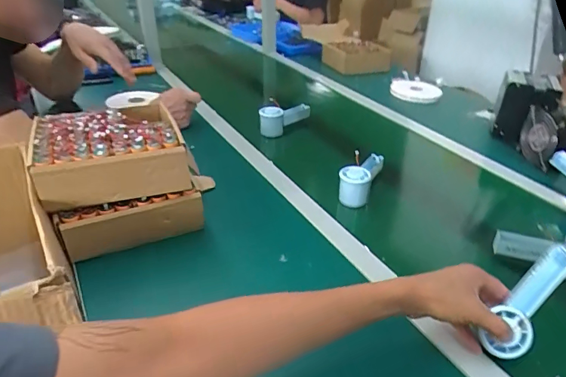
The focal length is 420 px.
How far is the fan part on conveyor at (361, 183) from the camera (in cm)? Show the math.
Edges: (373, 152), (348, 207)
Actual size ≈ 11.4 cm
Size in the image = √((373 − 348)² + (207 − 152)²) = 60 px
Distance = focal length × actual size / size in the image = 420 × 11.4 / 60 = 79.8 cm
